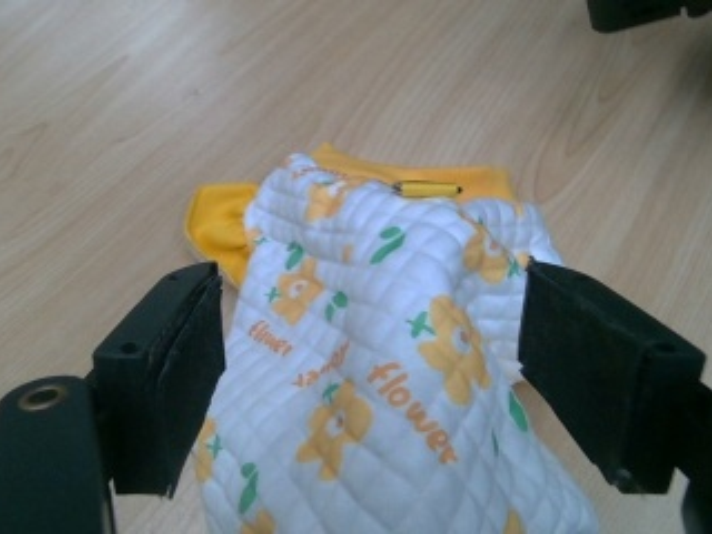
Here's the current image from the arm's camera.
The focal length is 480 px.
From where the picture was taken, pixel (675, 325) is about 23.9 cm away.
Checking pixel (43, 45) against pixel (488, 179), the farther from the camera turns out to be pixel (43, 45).
Looking at pixel (81, 325) and pixel (434, 145), the camera sits closer to pixel (81, 325).
Relative to the camera, pixel (633, 127) sits at a depth of 29.2 cm.
The estimated depth of pixel (601, 152) from the camera is 28.4 cm.
